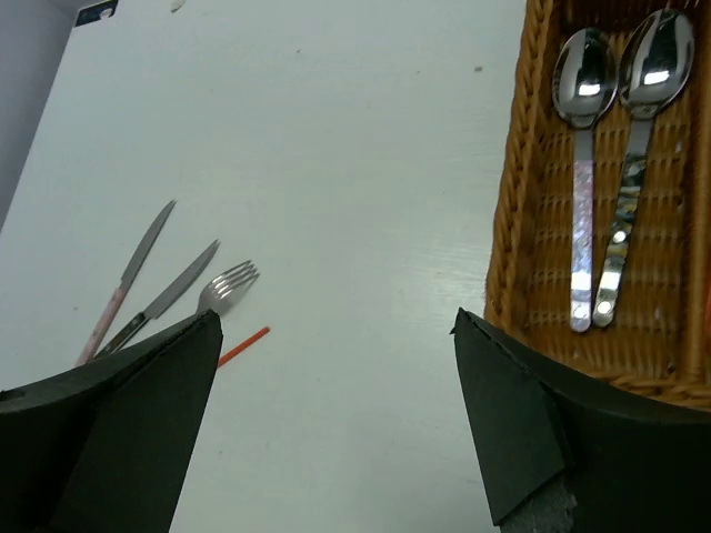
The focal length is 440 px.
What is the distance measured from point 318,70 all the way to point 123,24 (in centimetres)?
41.5

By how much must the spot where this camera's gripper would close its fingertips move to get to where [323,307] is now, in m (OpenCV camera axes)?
(-0.021, 0.013, 0.228)

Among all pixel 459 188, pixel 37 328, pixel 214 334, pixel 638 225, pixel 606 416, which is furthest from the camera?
pixel 37 328

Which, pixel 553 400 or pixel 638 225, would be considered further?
pixel 638 225

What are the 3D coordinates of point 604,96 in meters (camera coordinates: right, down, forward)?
(0.171, -0.122, 0.295)

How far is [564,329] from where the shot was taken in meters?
0.286

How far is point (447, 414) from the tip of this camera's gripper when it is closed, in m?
0.196

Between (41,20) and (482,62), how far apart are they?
775mm

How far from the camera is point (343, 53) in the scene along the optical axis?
1.453 ft

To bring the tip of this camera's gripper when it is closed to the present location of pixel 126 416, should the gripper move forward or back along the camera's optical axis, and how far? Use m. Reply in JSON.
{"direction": "back", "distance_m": 0.061}

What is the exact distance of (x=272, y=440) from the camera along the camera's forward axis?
367mm

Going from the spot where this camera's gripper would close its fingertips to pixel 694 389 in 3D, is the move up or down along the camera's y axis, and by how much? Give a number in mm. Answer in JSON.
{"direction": "down", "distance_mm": 39}

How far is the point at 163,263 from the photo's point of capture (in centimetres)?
48.3

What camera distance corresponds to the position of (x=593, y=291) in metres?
0.280

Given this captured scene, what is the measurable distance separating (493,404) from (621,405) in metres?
0.041

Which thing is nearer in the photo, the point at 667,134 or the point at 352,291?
the point at 667,134

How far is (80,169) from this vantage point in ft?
2.002

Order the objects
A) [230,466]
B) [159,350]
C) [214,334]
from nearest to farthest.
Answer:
[159,350], [214,334], [230,466]

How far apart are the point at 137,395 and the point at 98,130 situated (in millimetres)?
655

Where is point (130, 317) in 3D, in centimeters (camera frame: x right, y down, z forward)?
(-25.3, 4.9, 48.5)

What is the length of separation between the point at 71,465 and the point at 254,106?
468mm

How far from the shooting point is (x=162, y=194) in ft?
1.687

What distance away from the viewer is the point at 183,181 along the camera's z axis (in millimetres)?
502

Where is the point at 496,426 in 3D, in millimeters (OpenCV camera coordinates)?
(35, 39, 109)

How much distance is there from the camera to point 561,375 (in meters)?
0.091

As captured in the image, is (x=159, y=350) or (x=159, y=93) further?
(x=159, y=93)

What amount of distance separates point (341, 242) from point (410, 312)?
92 millimetres
